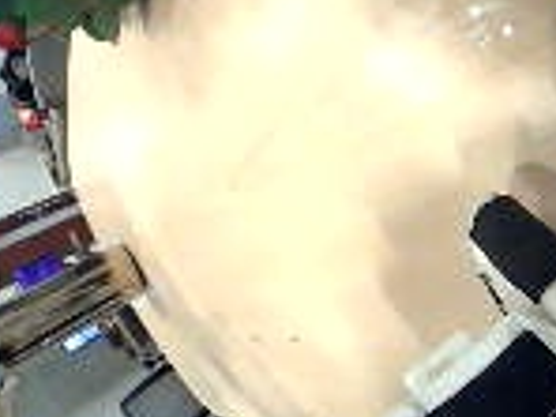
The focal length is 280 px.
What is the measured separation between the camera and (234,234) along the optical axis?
20.6cm

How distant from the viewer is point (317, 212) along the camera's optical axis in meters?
0.14

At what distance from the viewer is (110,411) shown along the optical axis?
181.9 cm

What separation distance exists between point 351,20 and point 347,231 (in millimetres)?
95

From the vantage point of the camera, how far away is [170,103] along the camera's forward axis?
0.656 feet

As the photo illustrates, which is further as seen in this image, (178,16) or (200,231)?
(200,231)

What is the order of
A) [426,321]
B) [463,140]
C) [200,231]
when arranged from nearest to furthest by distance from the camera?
[463,140] → [426,321] → [200,231]

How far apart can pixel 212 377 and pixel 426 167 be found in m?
0.50

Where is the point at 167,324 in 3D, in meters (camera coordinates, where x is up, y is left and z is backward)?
(-0.220, 0.208, -0.502)

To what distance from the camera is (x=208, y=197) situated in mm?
211

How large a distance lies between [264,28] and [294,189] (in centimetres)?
8.3

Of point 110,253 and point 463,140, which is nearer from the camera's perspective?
point 463,140

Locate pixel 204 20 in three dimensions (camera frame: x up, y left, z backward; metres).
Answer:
(0.109, 0.045, -0.144)

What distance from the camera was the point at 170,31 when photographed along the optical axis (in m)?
0.17

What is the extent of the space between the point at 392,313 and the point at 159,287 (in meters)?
0.38

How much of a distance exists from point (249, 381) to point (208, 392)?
30.6 cm

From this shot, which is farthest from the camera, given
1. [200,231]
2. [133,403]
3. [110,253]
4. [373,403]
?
[133,403]

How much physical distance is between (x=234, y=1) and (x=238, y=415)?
2.010ft

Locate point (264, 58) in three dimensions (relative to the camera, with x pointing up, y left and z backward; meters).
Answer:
(0.073, 0.007, -0.128)

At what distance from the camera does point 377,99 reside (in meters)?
0.10

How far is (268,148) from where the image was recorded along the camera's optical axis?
0.15 m

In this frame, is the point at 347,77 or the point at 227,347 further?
the point at 227,347

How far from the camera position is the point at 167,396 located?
5.471 ft
